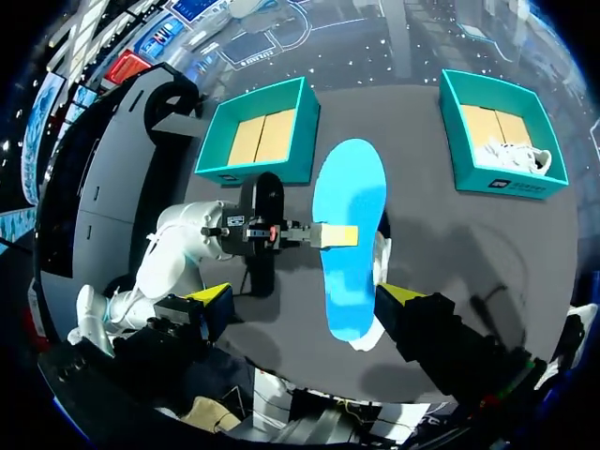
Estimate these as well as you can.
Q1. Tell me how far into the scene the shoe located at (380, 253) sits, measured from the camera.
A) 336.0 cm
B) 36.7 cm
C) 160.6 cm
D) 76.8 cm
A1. B

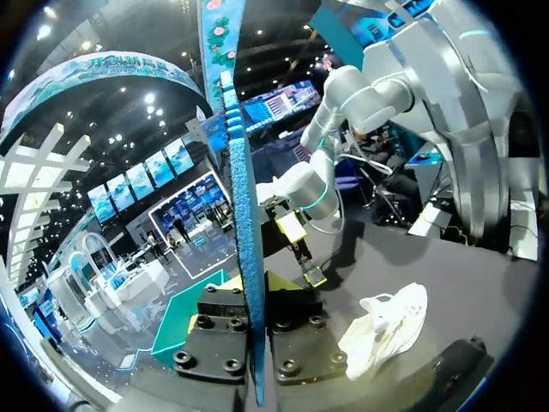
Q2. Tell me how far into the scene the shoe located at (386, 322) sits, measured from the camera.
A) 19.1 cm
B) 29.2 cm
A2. A

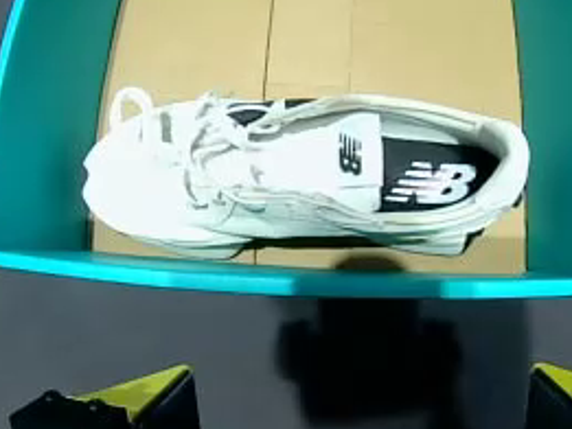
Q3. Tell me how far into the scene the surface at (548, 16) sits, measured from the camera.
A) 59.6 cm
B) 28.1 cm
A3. B

